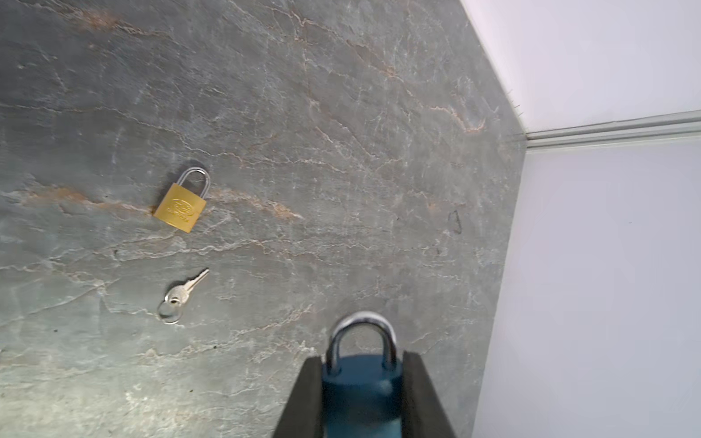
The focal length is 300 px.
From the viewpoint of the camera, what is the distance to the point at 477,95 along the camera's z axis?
50.9 cm

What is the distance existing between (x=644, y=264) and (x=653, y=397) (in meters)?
0.199

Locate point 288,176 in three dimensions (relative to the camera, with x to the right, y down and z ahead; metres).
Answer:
(-0.056, -0.037, 0.271)

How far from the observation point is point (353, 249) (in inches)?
13.02

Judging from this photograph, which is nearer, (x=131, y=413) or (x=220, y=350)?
(x=131, y=413)

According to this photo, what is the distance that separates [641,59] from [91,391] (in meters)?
0.790

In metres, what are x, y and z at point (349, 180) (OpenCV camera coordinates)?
(0.000, -0.039, 0.321)

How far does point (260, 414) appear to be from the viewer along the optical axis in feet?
0.879

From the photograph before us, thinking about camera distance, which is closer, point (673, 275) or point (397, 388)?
point (397, 388)

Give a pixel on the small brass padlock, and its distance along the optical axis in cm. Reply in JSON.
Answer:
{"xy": [180, 208], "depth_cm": 20.6}

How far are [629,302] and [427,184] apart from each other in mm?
432

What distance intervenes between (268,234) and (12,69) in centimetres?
17.2

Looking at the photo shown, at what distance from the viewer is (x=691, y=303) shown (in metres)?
0.476

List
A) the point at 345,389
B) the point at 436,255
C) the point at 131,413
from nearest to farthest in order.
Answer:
the point at 345,389 → the point at 131,413 → the point at 436,255

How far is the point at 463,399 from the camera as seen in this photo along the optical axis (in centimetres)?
53.1

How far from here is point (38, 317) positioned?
0.565ft

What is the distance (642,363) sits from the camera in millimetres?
490

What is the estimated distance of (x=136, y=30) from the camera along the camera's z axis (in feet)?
0.621
